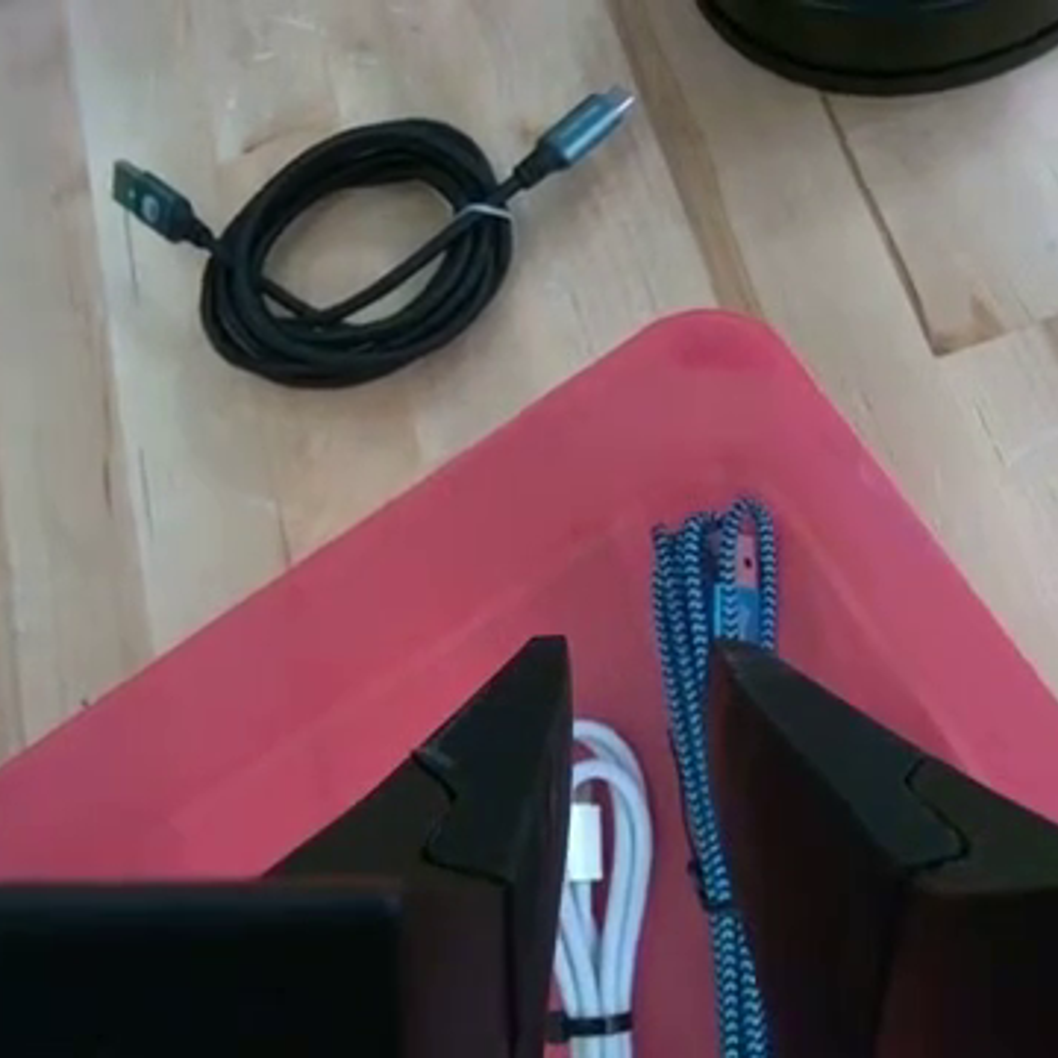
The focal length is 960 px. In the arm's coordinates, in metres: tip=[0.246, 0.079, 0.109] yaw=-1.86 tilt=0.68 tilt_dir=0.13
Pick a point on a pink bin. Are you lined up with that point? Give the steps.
Pink bin: at (512, 592)
Going straight down, the gripper lands at: (776, 731)
Error right in the image ≈ -0.064 m
Error up in the image ≈ 0.035 m
Image right, in the arm's axes = (cos(yaw), sin(yaw)) = (cos(-1.86), sin(-1.86)) = (-0.285, -0.958)
Image up, in the arm's axes = (-sin(yaw), cos(yaw)) = (0.958, -0.285)
Move = error right * image right + error up * image up = -0.064 * (-0.285, -0.958) + 0.035 * (0.958, -0.285) = (0.052, 0.051) m
New position = tip + move = (0.246, 0.079) + (0.052, 0.051) = (0.298, 0.130) m
Length of the move = sqrt(0.052^2 + 0.051^2) = 0.073 m
Lined up (within 0.02 m)? 0.073 >= 0.02, so no
